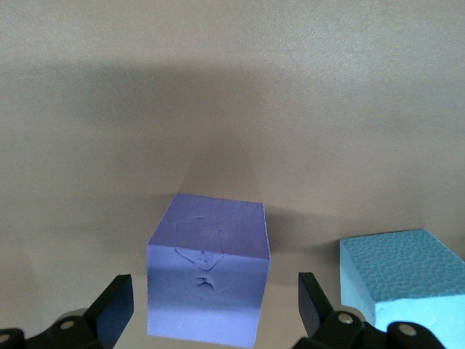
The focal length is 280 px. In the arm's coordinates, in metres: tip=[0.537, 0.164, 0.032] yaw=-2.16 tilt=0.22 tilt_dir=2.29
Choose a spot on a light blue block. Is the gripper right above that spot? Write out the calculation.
Light blue block: pixel (399, 273)
Going straight down, the gripper lands at: (215, 278)
Offset right in the image: about 0.106 m
Offset up in the image: about 0.005 m
Image right, in the arm's axes = (cos(yaw), sin(yaw)) = (cos(-2.16), sin(-2.16)) = (-0.556, -0.831)
Image up, in the arm's axes = (-sin(yaw), cos(yaw)) = (0.831, -0.556)
Move = offset right * image right + offset up * image up = 0.106 * (-0.556, -0.831) + 0.005 * (0.831, -0.556) = (-0.055, -0.091) m
Goal = tip + move = (0.537, 0.164) + (-0.055, -0.091) = (0.482, 0.073) m
Distance to move = sqrt((-0.055)^2 + (-0.091)^2) = 0.106 m
Lined up (within 0.02 m)? 0.106 >= 0.02, so no
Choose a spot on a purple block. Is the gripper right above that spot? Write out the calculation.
Purple block: pixel (207, 265)
Going straight down, the gripper lands at: (215, 278)
Offset right in the image: about -0.001 m
Offset up in the image: about 0.026 m
Image right, in the arm's axes = (cos(yaw), sin(yaw)) = (cos(-2.16), sin(-2.16)) = (-0.556, -0.831)
Image up, in the arm's axes = (-sin(yaw), cos(yaw)) = (0.831, -0.556)
Move = offset right * image right + offset up * image up = -0.001 * (-0.556, -0.831) + 0.026 * (0.831, -0.556) = (0.022, -0.014) m
Goal = tip + move = (0.537, 0.164) + (0.022, -0.014) = (0.559, 0.150) m
Distance to move = sqrt(0.022^2 + (-0.014)^2) = 0.026 m
Lined up (within 0.02 m)? 0.026 >= 0.02, so no
